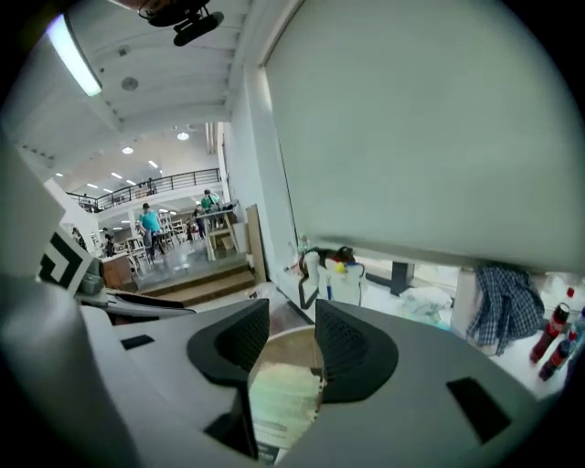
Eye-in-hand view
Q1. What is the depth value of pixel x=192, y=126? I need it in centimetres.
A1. 482

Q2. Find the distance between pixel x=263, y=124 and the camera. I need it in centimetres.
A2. 111

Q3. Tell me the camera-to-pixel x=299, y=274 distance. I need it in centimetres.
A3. 99

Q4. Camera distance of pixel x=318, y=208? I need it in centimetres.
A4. 93

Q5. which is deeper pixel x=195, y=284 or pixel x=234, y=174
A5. pixel x=234, y=174

